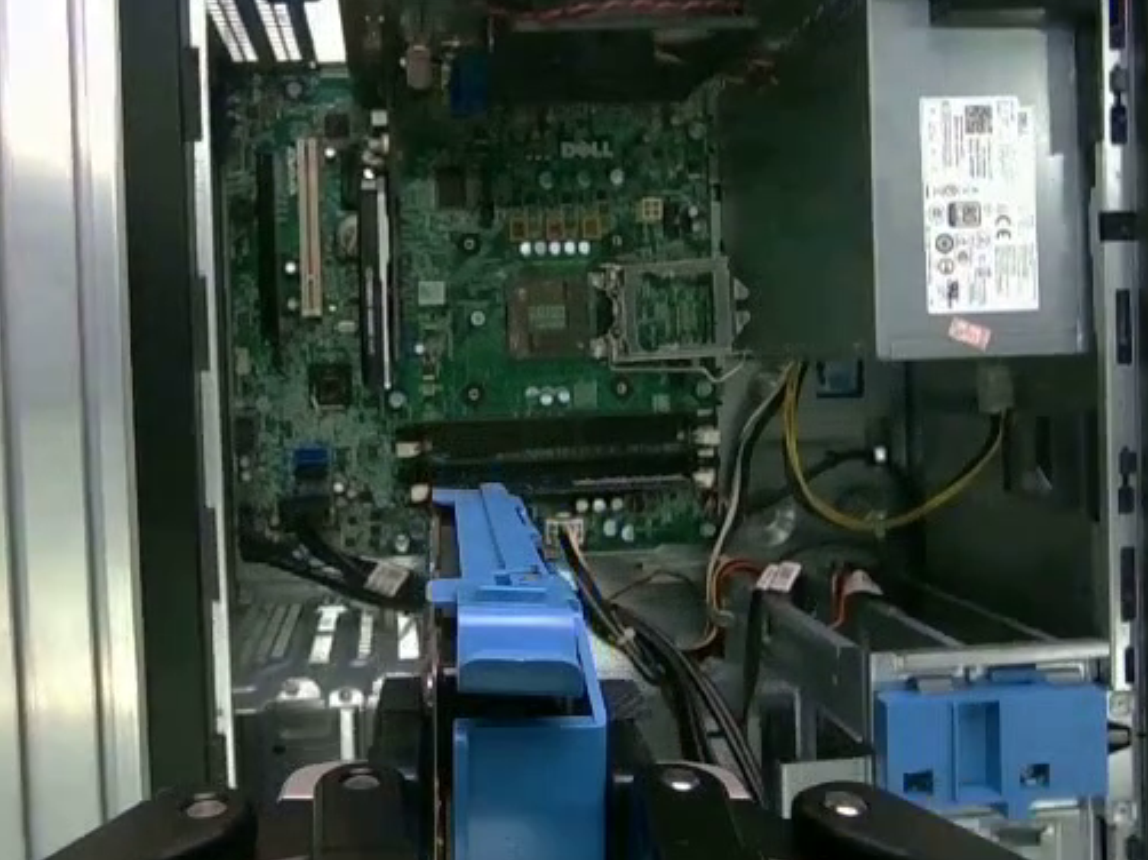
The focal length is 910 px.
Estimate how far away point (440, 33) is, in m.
0.406
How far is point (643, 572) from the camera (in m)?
0.471
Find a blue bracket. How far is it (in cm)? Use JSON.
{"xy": [1011, 739], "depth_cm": 31.6}
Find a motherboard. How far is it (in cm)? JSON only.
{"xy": [474, 298], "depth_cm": 45.8}
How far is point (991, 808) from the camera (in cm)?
32.4
